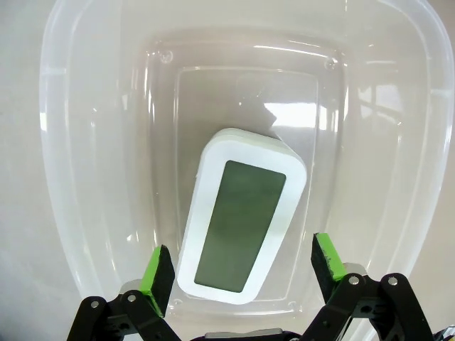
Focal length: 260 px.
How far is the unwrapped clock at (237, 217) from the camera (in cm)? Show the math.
Physical span ≈ 7.1 cm
Opposite edges: (191, 206), (287, 230)
Span in pixels = √((287 - 191)² + (230 - 206)²) = 99 px
Distance from the camera = focal length × physical span / span in pixels = 260 × 7.1 / 99 = 18.6 cm
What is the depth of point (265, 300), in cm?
26.9
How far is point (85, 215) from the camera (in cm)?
24.0
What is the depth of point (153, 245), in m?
0.243
